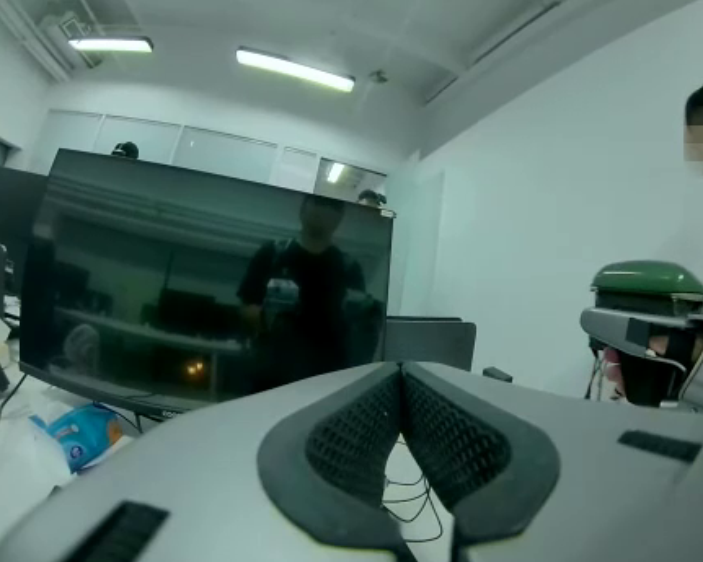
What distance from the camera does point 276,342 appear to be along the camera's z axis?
39.0 cm

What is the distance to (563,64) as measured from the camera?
47.52 inches

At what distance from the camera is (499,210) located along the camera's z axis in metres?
1.700

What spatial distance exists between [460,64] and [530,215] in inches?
106.32

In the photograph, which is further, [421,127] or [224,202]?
[421,127]

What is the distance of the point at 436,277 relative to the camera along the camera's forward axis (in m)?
2.423

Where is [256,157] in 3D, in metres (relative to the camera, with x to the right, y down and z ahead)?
(-1.326, -1.614, 3.034)

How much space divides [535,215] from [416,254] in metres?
1.544

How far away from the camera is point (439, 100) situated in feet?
10.722

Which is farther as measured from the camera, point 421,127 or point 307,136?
point 421,127

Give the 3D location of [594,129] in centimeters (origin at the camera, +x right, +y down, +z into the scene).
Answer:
(150.6, -93.1, 89.6)

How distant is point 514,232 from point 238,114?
12.036ft

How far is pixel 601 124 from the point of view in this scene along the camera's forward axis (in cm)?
84.7

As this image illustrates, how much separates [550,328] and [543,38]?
3.068 m

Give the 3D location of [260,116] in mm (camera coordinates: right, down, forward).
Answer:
(-1366, -2229, 2965)

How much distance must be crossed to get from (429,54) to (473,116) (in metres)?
1.023

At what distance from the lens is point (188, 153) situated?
9.150ft

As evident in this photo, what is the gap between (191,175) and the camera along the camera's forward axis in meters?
0.350

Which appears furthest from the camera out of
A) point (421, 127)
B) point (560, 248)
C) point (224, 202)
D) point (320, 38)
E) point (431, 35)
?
point (421, 127)

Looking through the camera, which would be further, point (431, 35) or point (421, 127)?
point (421, 127)

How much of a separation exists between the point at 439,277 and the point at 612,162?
1.772 m

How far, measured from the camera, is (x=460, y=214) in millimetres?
2164

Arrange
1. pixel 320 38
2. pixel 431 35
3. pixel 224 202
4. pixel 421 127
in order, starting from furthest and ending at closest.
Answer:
pixel 421 127 → pixel 320 38 → pixel 431 35 → pixel 224 202
